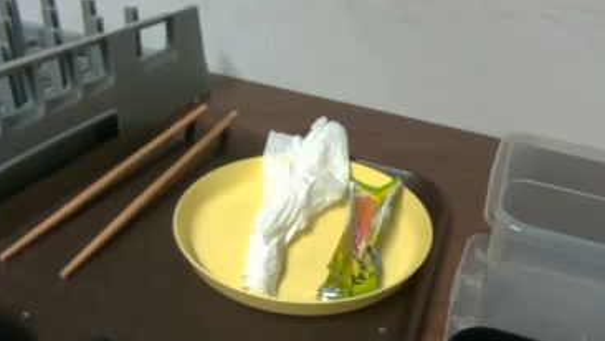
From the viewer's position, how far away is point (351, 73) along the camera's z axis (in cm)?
62.8

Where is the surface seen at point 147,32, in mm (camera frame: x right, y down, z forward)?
(-144, -131, 539)

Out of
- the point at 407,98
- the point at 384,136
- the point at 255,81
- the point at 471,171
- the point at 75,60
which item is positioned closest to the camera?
the point at 75,60

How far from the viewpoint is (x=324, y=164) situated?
445mm

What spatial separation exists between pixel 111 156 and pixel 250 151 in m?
0.118

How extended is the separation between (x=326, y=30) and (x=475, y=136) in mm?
208

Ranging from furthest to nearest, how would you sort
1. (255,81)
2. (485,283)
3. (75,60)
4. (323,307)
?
(255,81), (75,60), (323,307), (485,283)

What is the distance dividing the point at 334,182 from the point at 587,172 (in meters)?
0.192

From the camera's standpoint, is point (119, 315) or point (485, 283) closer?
point (485, 283)

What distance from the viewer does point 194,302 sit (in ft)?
1.125

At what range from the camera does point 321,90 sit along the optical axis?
651 millimetres

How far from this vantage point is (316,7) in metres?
0.614

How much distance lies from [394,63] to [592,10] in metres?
0.212

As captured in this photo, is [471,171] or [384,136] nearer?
[471,171]

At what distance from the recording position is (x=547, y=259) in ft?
0.823

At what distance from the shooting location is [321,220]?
0.420m

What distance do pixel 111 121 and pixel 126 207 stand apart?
0.125 meters

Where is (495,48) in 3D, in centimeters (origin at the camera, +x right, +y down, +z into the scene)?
(20.4, -12.9, 55.0)

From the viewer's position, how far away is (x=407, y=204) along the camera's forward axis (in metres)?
0.418

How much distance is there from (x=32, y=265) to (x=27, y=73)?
0.146 metres

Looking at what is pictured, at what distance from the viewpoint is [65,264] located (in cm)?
37.0

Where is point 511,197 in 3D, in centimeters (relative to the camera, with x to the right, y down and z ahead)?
(14.8, 1.9, 36.2)
